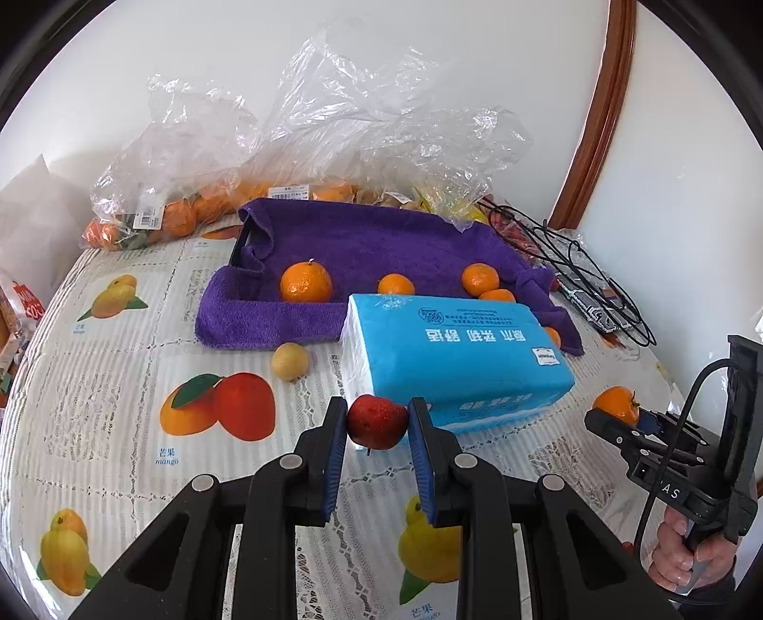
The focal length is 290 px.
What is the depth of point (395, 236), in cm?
38.0
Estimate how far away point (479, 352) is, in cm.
16.8
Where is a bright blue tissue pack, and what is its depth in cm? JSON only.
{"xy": [457, 353], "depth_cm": 16.4}
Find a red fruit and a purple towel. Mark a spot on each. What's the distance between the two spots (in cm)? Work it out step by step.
Red fruit: pixel (376, 421), depth ≈ 10.8 cm
Purple towel: pixel (362, 243), depth ≈ 34.5 cm
Difference across the image ≈ 14.2 cm
Depth difference = 34.5 - 10.8 = 23.7 cm
Total distance = √(difference across the image² + depth difference²) = √(14.2² + 23.7²) = 27.6 cm
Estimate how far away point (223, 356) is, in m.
0.20
